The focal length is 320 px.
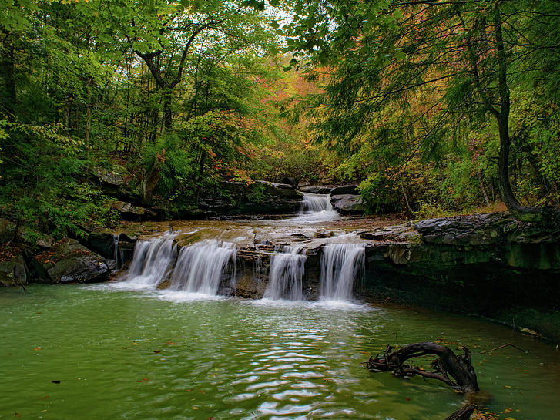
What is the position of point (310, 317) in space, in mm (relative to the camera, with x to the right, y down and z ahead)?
(658, 2312, 6939)

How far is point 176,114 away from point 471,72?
46.7ft

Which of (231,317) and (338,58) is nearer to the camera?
(338,58)

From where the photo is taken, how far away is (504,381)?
3848mm

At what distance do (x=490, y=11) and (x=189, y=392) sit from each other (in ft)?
19.3

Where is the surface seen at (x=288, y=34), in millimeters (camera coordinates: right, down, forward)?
(103, -2164, 3990)

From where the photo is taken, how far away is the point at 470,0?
12.9ft

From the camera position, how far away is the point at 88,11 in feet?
24.6

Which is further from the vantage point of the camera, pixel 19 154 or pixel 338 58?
pixel 19 154

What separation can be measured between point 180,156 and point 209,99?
4.14 metres

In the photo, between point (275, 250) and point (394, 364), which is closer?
point (394, 364)

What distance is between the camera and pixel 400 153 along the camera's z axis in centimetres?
604

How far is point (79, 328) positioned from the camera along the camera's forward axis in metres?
5.63

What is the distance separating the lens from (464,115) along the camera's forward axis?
6.12 meters

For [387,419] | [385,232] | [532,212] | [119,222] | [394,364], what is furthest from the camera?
[119,222]

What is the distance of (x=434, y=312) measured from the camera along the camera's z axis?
737cm

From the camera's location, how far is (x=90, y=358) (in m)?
4.23

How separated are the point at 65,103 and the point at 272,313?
1127 centimetres

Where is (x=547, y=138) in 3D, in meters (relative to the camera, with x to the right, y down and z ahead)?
(4.92, -1.32, 6.00)

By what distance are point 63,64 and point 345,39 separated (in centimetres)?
909

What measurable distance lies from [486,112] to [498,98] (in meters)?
0.73

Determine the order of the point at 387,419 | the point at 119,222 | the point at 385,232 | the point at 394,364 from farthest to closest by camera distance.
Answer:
the point at 119,222, the point at 385,232, the point at 394,364, the point at 387,419

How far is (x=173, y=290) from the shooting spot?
32.0 feet
